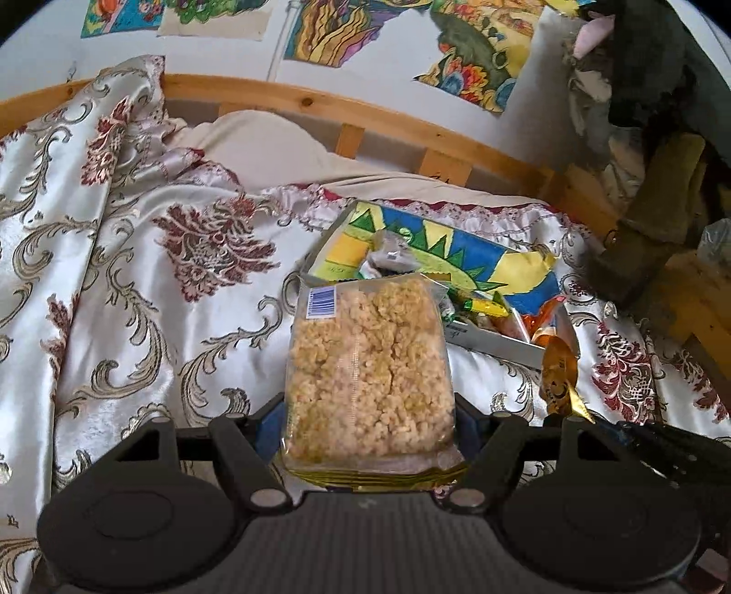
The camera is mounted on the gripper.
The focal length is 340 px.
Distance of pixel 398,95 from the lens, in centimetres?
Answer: I'd say 62.9 cm.
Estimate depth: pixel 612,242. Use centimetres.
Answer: 43.6 cm.
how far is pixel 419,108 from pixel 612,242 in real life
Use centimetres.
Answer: 49.7 cm
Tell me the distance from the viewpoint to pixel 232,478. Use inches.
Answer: 2.6 in or so.
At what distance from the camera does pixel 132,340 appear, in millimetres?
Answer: About 223 mm from the camera.
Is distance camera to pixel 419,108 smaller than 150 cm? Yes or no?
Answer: yes
